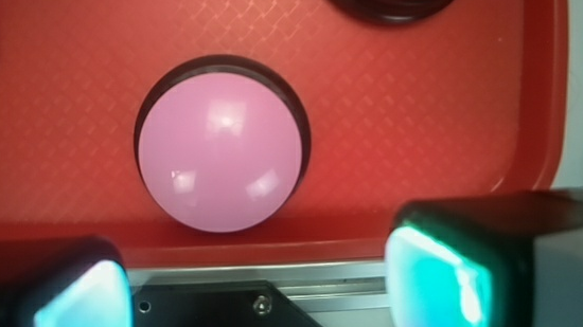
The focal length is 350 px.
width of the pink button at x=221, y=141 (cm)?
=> 6.9 cm
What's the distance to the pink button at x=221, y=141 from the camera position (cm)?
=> 14.6 cm
